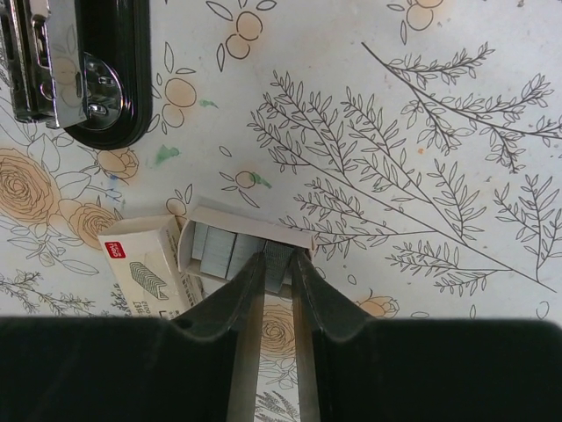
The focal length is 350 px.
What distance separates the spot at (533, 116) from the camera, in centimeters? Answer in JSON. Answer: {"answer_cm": 12.3}
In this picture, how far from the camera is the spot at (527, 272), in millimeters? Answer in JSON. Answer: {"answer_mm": 152}
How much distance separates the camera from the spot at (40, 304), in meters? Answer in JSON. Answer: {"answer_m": 0.200}
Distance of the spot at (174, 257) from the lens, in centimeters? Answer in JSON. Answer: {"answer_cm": 15.7}
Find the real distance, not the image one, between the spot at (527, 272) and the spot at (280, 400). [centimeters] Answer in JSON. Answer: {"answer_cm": 15.4}
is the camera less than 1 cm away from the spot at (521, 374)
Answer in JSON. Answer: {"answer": false}
